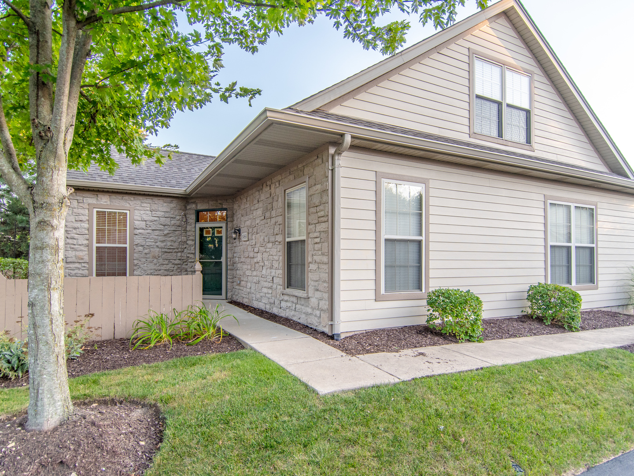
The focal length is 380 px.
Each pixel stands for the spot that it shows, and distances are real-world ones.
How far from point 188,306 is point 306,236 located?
6.79ft

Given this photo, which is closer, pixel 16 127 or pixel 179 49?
pixel 179 49

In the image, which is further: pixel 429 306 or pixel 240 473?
pixel 429 306

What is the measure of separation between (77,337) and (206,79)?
331 cm

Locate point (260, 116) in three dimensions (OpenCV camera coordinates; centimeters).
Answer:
(-67, -145, 452)

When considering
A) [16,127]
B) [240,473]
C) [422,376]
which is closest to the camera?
[240,473]

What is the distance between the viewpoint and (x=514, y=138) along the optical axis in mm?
7181

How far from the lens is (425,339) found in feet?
16.9

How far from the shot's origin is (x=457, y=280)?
20.3 feet

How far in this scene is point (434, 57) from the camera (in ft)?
20.9

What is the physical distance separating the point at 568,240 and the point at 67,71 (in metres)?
8.38

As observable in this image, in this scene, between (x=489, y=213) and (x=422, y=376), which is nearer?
(x=422, y=376)

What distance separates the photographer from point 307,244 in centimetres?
583

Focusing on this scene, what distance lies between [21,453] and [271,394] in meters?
1.63

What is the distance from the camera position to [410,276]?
5.78 meters

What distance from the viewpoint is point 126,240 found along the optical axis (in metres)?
9.24

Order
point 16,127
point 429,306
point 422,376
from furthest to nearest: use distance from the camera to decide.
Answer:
point 429,306
point 16,127
point 422,376

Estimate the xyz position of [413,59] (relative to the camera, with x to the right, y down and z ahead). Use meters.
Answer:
(1.58, -2.92, 6.14)

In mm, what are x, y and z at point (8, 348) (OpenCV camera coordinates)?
(-3104, 1114, 3872)

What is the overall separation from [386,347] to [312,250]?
1803mm

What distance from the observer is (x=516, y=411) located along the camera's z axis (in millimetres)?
2992

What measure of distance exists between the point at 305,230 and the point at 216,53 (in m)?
2.80

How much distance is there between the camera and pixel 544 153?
748 centimetres
